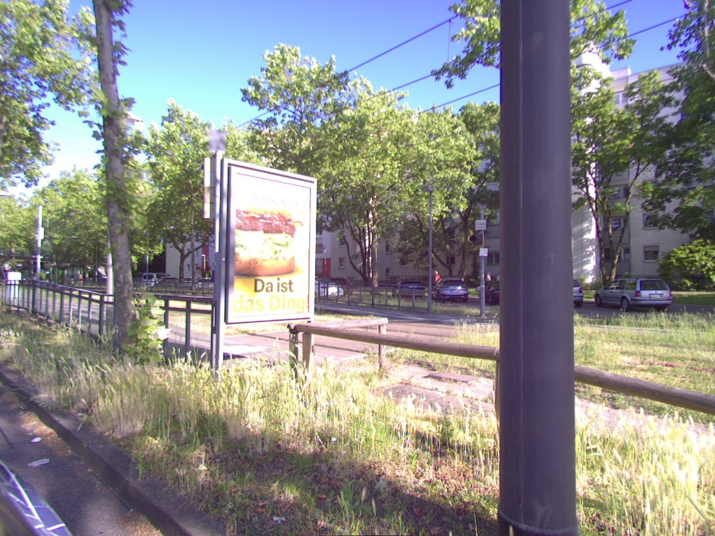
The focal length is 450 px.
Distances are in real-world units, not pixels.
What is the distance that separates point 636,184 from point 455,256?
20380 mm

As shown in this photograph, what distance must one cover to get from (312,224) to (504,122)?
4.44m

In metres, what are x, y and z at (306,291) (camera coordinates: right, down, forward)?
(-0.70, 0.32, 6.21)

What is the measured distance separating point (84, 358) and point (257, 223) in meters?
4.10

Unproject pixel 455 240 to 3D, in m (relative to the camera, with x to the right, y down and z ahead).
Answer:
(10.76, -2.91, 48.39)

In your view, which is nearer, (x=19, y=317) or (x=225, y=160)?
(x=225, y=160)

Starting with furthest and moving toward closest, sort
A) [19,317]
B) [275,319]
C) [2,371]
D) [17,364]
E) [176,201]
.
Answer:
[176,201] > [19,317] > [17,364] > [2,371] > [275,319]

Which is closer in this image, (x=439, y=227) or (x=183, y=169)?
(x=183, y=169)

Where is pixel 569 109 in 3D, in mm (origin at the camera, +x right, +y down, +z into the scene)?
(914, -663, 1889)

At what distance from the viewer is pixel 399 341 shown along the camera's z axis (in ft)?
32.0

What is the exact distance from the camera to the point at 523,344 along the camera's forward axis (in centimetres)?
844

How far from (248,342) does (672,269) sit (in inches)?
1345

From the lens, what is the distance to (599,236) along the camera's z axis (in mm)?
38159

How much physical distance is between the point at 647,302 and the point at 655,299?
13.4 inches

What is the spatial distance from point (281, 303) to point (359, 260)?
4559 centimetres

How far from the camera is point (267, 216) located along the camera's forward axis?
19.1ft

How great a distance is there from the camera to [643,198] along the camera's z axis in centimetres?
3176

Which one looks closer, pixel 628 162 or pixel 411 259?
pixel 628 162

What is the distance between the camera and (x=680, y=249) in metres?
32.4

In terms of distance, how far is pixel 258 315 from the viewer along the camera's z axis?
5751 millimetres

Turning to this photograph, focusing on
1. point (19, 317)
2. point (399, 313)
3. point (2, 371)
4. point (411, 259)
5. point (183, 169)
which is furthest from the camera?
point (411, 259)

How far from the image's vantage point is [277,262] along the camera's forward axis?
5.88m

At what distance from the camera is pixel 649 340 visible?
9158 mm
